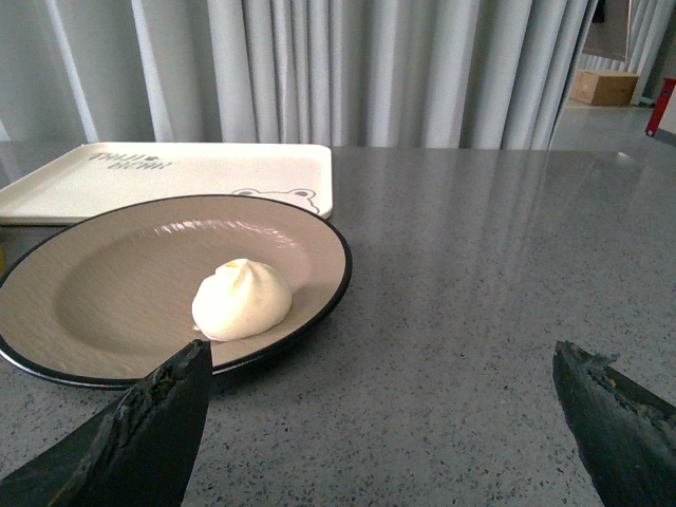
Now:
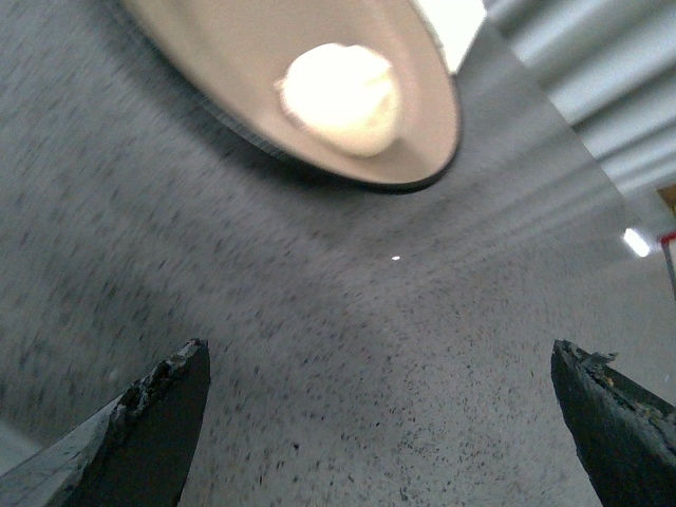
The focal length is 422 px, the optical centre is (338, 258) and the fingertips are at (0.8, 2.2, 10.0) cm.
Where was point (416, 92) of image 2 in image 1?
[298, 248]
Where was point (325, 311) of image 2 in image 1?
[344, 446]
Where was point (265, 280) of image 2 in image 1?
[280, 463]
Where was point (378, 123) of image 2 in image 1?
[263, 296]
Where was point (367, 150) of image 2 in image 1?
[278, 315]
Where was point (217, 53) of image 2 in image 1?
[145, 347]
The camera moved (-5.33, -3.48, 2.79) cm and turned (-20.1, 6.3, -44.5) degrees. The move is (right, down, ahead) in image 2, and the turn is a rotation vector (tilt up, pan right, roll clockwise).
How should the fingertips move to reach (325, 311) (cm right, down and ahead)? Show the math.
Match in image 1: (344, 446)
Lens distortion: small
Without the rotation = (344, 446) rotated by (20.1, -6.3, 44.5) degrees = (230, 240)
Parallax in x = 230 − 325 = -95 px
Pixels from centre = 230 − 338 = -108 px
Depth = (focal length × move right − pixels from centre × move ahead) / parallax = (422 × (-5.33) − (-108) × 2.79) / (-95) = (-2249.26 − (-301.32)) / (-95) = -1947.94 / (-95) = 20.5 cm
Right of the camera = (x − centre x) × depth / focal length = (325 − 338) × 20.5 / 422 = -0.6 cm
Down from the camera = (y − centre y) × depth / focal length = (311 − 258) × 20.5 / 422 = 2.6 cm
Offset = (right, down, depth) − fingertips = (-0.6, 2.6, 20.5) − (0.8, 2.2, 10.0) = (-1.4, 0.4, 10.5) cm
If I closed now, would that point be between the fingertips? no
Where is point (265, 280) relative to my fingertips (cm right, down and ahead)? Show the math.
Match in image 1: (280, 463)
Lens distortion: small
Without the rotation = (280, 463) rotated by (20.1, -6.3, 44.5) degrees = (172, 209)
Parallax in x = 172 − 265 = -93 px
Pixels from centre = 172 − 338 = -166 px
Depth = (focal length × move right − pixels from centre × move ahead) / parallax = (422 × (-5.33) − (-166) × 2.79) / (-93) = (-2249.26 − (-463.14)) / (-93) = -1786.12 / (-93) = 19.2 cm
Right of the camera = (x − centre x) × depth / focal length = (265 − 338) × 19.2 / 422 = -3.3 cm
Down from the camera = (y − centre y) × depth / focal length = (280 − 258) × 19.2 / 422 = 1.0 cm
Offset = (right, down, depth) − fingertips = (-3.3, 1.0, 19.2) − (0.8, 2.2, 10.0) = (-4.1, -1.2, 9.2) cm
If I closed now, would that point be between the fingertips? no
